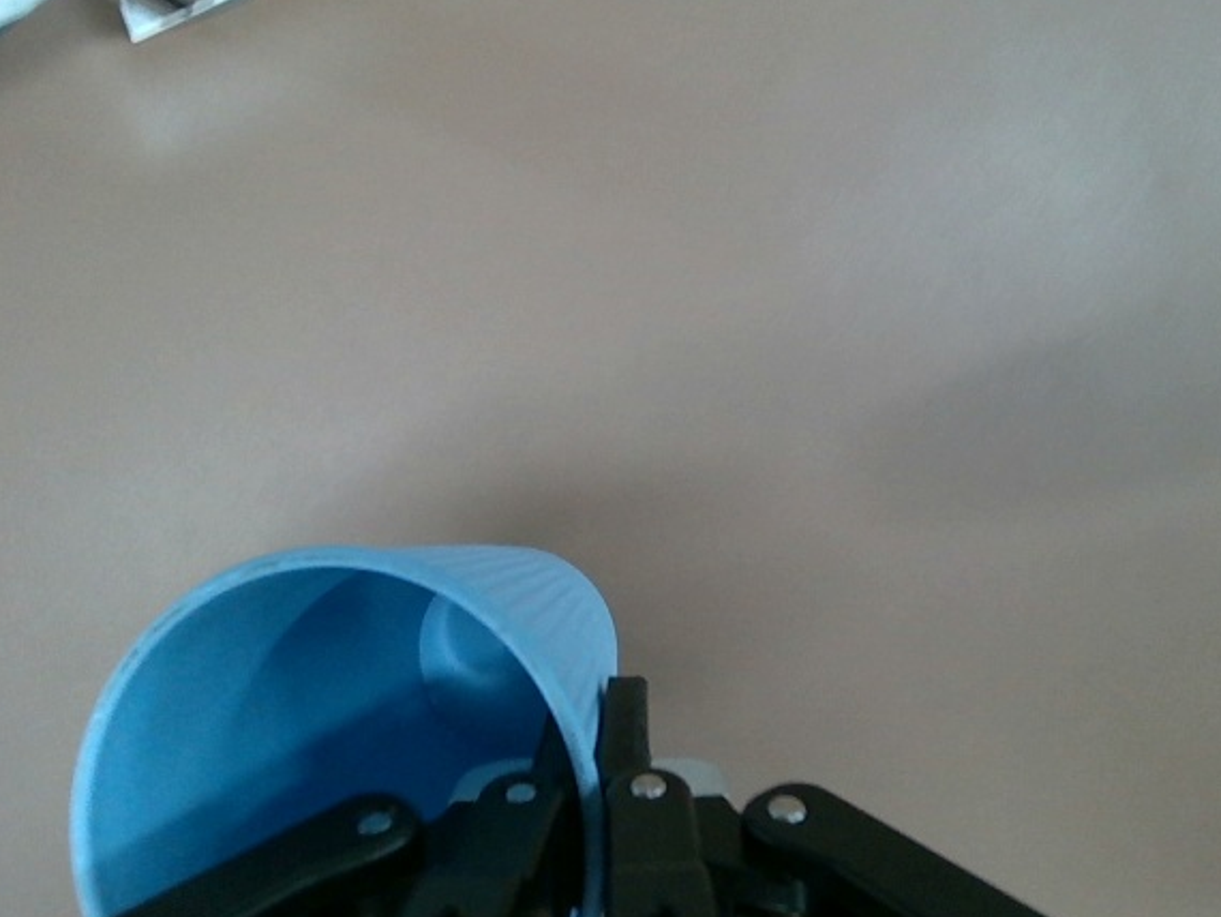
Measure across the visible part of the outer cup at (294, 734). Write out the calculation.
Physical size ≈ 8.4 cm
Edge pixels: (87, 733), (594, 737)
Size in pixels = sqrt((594 - 87)^2 + (737 - 733)^2) = 507 px
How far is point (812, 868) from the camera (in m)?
0.10
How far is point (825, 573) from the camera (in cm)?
44.1
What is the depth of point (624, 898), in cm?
8.8
